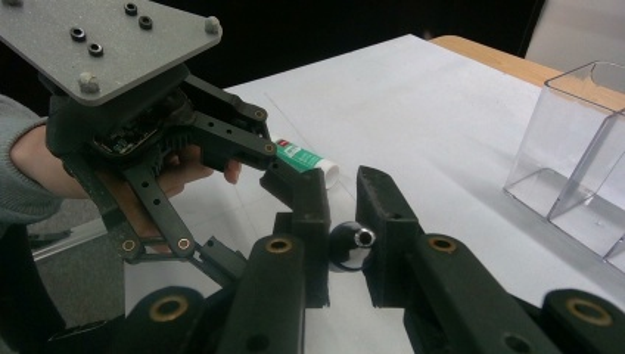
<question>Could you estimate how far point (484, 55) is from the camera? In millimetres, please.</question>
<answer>Somewhere near 531 millimetres.</answer>
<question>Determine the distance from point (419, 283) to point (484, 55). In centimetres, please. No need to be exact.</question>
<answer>58 centimetres or so.</answer>
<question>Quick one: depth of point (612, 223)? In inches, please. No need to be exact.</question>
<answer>Around 8 inches.</answer>
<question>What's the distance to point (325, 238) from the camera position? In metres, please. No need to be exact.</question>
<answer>Roughly 0.08 metres from the viewpoint.</answer>
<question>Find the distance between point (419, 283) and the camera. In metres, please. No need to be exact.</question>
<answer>It's about 0.07 metres away.</answer>
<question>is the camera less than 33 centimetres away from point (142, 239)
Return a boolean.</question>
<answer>true</answer>
